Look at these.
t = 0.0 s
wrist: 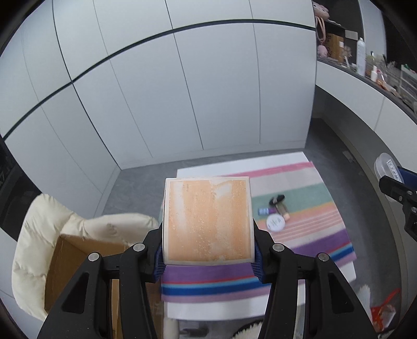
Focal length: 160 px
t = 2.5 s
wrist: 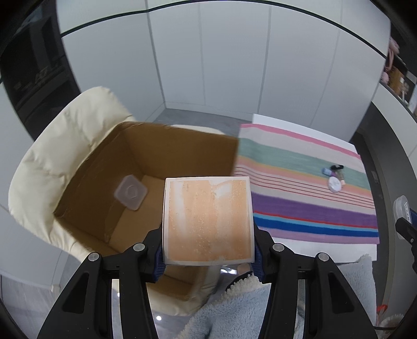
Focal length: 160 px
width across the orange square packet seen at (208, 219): 5 cm
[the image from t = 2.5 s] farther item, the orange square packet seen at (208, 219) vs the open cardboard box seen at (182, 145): the open cardboard box
